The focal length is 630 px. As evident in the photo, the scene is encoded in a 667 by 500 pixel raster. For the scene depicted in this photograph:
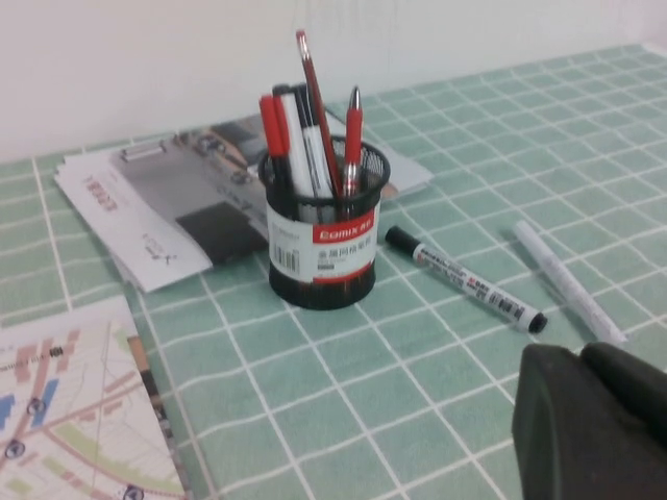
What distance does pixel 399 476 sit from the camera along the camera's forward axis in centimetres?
35.7

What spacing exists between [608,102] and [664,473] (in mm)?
780

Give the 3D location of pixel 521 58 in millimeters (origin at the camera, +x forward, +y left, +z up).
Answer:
(825, -253, 258)

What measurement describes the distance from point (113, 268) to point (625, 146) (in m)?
0.526

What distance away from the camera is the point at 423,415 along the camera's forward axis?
1.278ft

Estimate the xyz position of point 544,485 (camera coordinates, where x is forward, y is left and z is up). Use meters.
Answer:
(0.099, -0.034, -0.035)

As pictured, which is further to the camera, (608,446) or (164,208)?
(164,208)

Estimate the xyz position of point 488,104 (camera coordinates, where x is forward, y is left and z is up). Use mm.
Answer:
(747, -191, 180)

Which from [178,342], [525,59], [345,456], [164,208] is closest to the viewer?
[345,456]

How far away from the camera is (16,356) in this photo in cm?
39.7

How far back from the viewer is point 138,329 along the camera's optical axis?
1.452ft

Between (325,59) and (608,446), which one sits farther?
(325,59)

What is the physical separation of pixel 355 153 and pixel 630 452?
0.384 metres

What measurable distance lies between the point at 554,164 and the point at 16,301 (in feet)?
1.651

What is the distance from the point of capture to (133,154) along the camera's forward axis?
630 mm

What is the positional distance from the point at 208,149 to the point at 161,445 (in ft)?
1.182

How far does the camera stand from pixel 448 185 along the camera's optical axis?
60.2cm

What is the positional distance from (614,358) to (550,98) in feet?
2.379

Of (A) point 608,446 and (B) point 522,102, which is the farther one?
(B) point 522,102

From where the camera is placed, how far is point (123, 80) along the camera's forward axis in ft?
2.053

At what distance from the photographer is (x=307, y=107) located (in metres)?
0.437

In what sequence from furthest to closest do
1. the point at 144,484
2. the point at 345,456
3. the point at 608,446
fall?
1. the point at 345,456
2. the point at 144,484
3. the point at 608,446

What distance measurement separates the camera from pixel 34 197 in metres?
0.575
